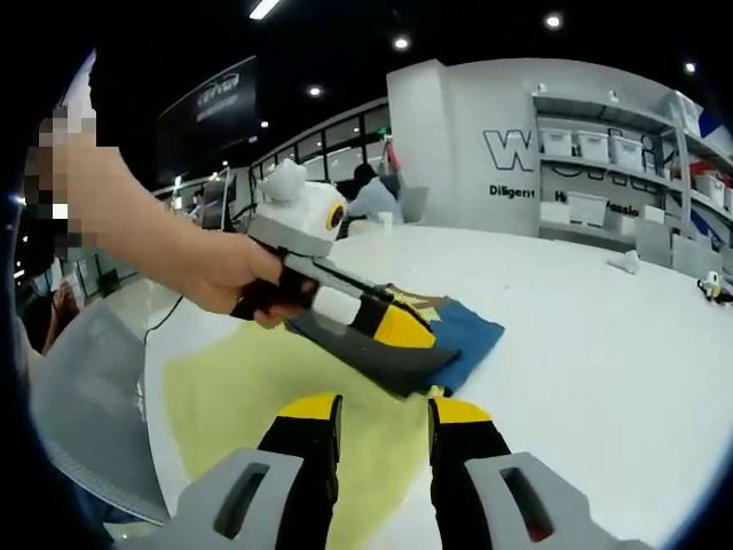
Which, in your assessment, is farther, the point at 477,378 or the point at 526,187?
the point at 526,187

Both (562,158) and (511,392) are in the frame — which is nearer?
(511,392)

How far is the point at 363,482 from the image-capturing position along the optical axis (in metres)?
0.14

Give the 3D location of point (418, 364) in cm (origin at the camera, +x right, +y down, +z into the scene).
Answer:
(4.3, 8.7, 26.2)

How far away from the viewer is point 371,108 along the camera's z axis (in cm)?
314.3

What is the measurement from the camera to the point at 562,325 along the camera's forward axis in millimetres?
293

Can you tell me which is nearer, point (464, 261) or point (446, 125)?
point (464, 261)

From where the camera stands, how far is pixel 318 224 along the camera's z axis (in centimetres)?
18.5

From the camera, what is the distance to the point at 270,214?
0.17 m

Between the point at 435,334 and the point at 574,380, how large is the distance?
0.641 ft

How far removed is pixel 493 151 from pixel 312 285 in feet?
8.88

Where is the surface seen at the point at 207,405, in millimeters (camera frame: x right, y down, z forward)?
(-205, 140, 210)

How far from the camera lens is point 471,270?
539 mm

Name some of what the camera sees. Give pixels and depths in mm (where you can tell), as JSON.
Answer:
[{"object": "shelving rack", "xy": [624, 172]}, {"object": "dark hanging sign", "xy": [218, 101]}, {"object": "folded blue garment", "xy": [467, 330], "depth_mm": 314}, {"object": "grey back wall", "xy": [458, 149], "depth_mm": 2305}, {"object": "pale yellow rectangular template", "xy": [258, 395], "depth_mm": 233}, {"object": "white table", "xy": [596, 344]}]

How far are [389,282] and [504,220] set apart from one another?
2.36 m

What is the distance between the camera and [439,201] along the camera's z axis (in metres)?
2.54

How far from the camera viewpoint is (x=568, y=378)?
20.1cm

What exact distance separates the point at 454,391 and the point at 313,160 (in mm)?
5267
